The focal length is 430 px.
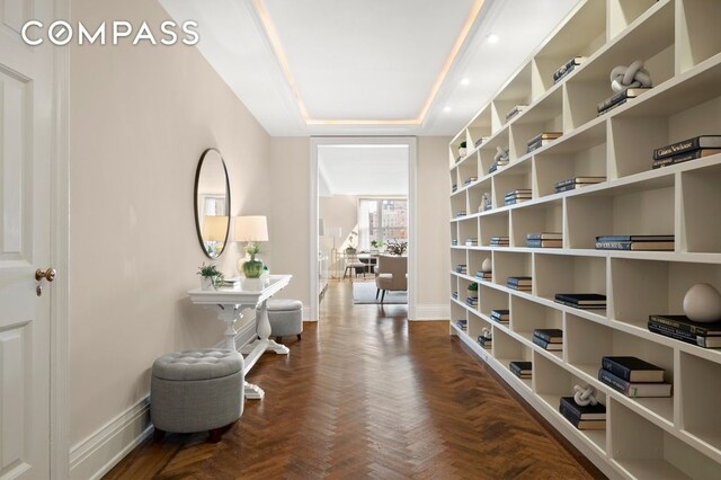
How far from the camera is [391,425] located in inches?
107

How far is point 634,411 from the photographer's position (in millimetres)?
1970

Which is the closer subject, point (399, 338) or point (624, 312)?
point (624, 312)

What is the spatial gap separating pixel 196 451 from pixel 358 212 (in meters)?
12.5

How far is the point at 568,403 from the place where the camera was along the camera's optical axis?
2.50m

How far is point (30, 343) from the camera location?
168 cm

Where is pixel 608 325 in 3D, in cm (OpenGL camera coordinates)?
(121, -41, -209)

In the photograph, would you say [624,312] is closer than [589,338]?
Yes

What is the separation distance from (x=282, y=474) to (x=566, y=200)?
2.14 metres

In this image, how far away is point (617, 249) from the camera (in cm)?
203

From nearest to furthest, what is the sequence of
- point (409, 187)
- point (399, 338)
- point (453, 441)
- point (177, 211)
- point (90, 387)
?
point (90, 387), point (453, 441), point (177, 211), point (399, 338), point (409, 187)

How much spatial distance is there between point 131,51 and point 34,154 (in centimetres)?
107

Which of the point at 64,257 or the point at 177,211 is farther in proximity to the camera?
the point at 177,211

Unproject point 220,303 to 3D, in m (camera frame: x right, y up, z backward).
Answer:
(-1.02, -0.46, -3.12)

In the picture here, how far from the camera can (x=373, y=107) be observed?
5.29m

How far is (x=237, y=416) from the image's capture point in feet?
8.52

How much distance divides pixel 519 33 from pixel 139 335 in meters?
3.39

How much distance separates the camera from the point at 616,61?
2203mm

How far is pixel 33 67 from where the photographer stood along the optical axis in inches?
67.4

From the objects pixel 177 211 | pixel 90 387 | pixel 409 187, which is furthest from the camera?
pixel 409 187

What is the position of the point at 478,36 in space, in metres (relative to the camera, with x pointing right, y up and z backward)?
(0.91, 1.56, -3.31)

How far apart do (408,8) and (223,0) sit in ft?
4.22

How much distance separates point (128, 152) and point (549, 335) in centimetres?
280
